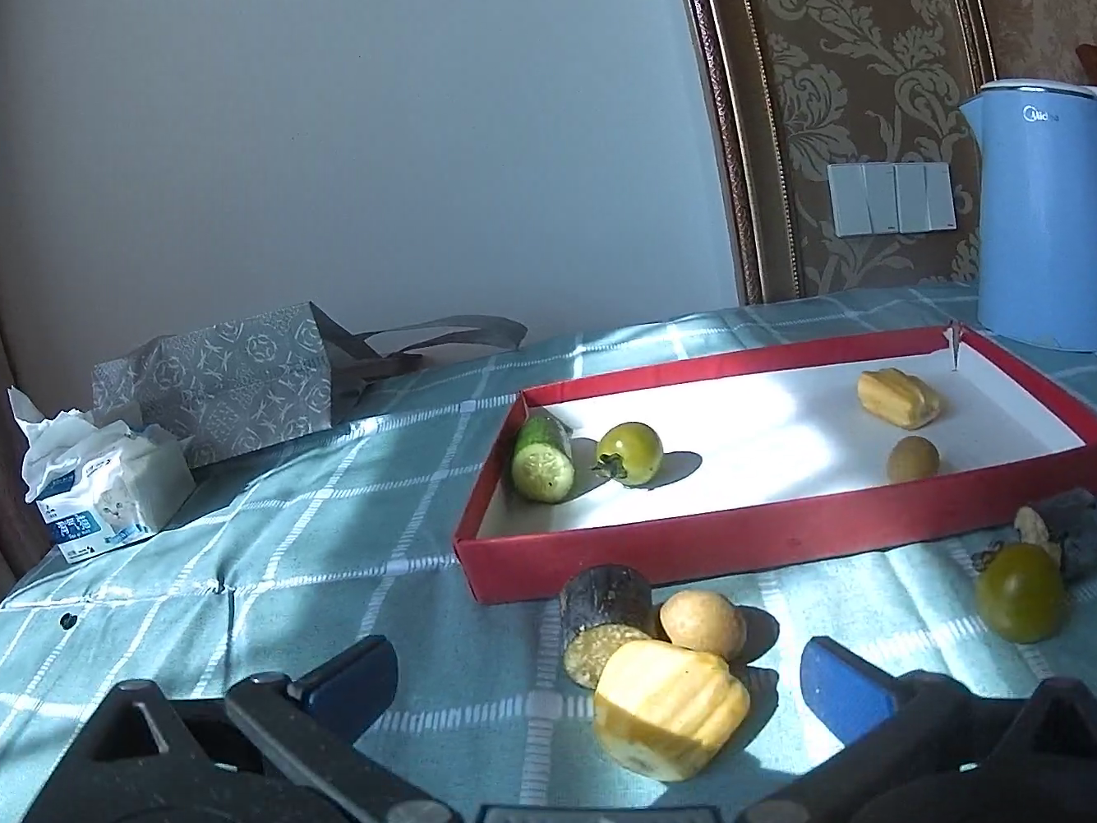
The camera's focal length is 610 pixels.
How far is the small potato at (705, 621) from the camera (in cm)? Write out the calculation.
Physical size ≈ 3.3 cm
Edges: (659, 608), (747, 634)
Size in the image = √((747 − 659)² + (634 − 608)²) = 92 px
Distance = focal length × physical size / size in the image = 610 × 3.3 / 92 = 21.9 cm
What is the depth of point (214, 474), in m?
0.506
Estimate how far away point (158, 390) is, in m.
0.475
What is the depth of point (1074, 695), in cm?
7.3
